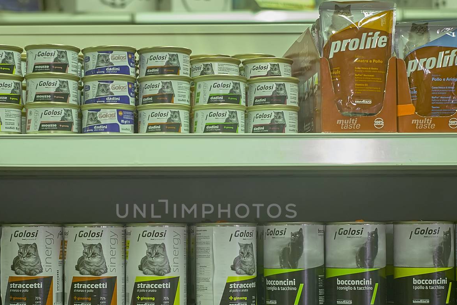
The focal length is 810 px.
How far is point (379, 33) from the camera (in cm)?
100.3
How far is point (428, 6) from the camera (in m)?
1.298
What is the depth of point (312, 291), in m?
1.000
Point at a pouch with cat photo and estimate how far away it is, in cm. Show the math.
Location: (435, 63)
Endpoints: (434, 20), (435, 115)
Span in pixels = sqrt((435 - 434)^2 + (115 - 20)^2) = 95 px
True span: about 11.9 cm
Distance = focal length * true span / span in pixels = 810 * 11.9 / 95 = 101.5 cm
